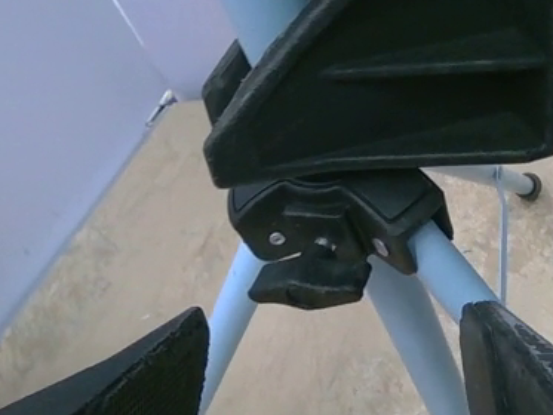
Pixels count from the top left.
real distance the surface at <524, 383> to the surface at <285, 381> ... 14.0 inches.
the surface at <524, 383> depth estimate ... 3.6 inches.
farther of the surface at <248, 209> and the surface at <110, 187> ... The surface at <110, 187>.
